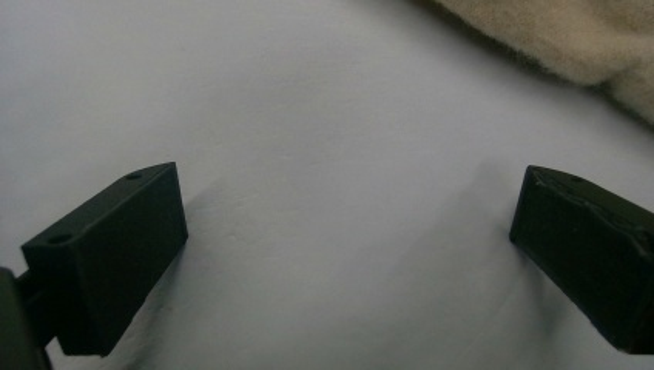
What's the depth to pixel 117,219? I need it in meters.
~0.063 meters.
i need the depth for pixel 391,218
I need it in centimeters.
~10.0 centimeters.
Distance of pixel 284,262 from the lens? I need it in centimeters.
~9.4 centimeters.
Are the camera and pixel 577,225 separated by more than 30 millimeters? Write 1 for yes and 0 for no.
1
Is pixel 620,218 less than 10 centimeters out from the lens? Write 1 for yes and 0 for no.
1
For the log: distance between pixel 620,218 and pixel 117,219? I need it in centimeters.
~9.3 centimeters.
